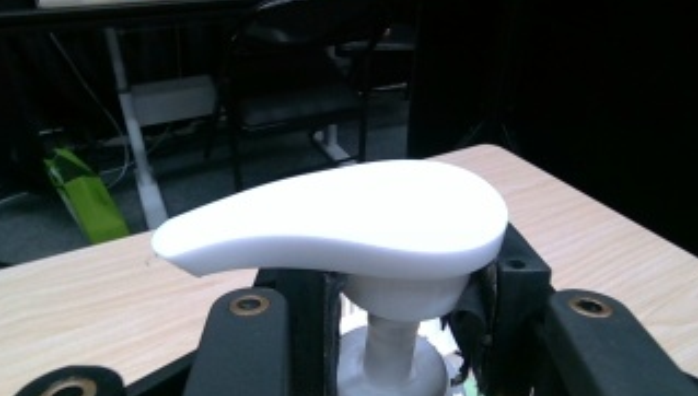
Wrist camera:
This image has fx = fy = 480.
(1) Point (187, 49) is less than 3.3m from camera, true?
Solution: Yes.
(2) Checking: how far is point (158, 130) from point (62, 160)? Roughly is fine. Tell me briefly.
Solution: Estimated: 0.7m.
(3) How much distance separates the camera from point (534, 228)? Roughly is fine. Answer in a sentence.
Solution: I'd estimate 0.5m.
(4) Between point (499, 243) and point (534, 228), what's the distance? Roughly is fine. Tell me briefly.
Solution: Around 0.5m.
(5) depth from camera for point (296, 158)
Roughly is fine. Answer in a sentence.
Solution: That's 1.9m.
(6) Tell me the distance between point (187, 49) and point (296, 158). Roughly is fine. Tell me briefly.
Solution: About 0.6m, straight-line.
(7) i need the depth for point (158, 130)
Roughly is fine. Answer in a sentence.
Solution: The camera is 2.0m from point (158, 130).
